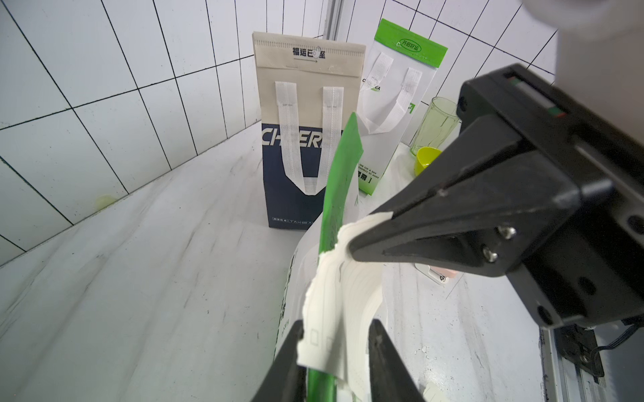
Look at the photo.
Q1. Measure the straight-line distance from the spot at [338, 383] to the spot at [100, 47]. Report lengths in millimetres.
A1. approximately 420 mm

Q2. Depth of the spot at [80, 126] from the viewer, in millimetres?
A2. approximately 298 mm

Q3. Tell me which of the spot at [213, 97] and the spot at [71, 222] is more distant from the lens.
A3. the spot at [213, 97]

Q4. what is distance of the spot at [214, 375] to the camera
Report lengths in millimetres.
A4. approximately 260 mm

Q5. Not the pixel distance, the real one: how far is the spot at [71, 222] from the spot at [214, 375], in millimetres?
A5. approximately 312 mm

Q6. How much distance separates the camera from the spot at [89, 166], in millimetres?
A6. approximately 327 mm

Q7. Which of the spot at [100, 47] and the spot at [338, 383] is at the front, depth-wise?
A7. the spot at [338, 383]

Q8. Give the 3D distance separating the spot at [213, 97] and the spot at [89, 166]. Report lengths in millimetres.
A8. approximately 218 mm

